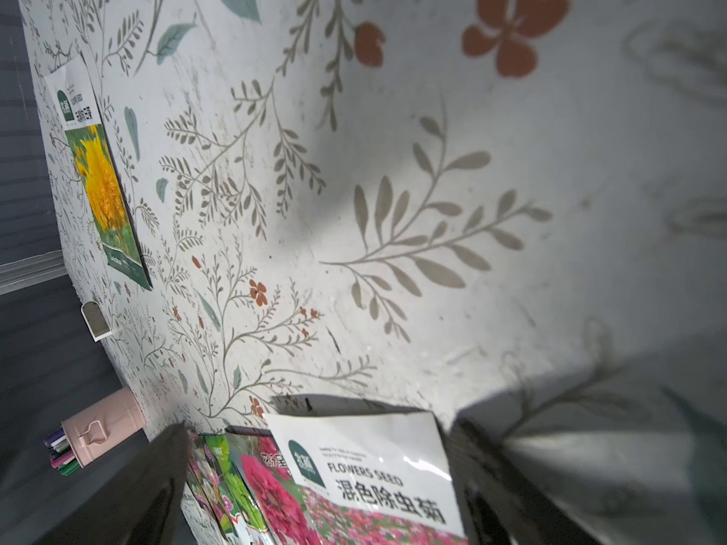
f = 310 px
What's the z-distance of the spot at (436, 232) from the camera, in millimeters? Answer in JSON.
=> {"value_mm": 82}
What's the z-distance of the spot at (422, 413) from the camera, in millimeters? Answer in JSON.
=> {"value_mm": 106}
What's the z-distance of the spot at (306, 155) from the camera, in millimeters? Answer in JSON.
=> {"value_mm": 98}
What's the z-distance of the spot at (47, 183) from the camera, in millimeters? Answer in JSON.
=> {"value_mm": 463}
